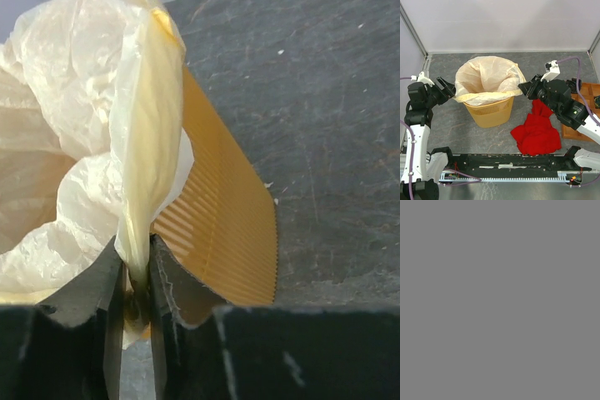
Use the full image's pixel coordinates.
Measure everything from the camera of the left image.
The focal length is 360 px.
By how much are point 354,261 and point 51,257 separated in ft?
1.064

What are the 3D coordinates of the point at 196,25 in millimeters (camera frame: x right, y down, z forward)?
(-8, -307, 639)

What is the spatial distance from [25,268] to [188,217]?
0.101 m

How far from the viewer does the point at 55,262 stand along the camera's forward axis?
175 mm

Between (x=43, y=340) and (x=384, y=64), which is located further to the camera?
(x=384, y=64)

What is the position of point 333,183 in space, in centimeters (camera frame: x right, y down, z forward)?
(14.8, -1.8, 43.7)

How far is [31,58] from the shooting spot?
0.244m

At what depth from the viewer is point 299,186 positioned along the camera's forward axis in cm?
45.4

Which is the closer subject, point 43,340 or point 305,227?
point 43,340

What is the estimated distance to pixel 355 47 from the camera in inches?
19.06

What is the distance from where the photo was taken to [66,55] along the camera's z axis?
0.228m

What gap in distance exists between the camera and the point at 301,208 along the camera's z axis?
444mm

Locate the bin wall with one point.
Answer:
[226,226]

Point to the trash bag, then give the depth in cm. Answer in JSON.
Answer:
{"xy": [147, 142], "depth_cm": 12.7}

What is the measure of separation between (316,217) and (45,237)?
33.0 centimetres

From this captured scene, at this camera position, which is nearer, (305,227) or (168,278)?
(168,278)

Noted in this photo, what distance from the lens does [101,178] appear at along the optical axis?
0.545ft

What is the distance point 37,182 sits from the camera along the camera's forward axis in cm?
32.1

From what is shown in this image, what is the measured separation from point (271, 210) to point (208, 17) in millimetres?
385
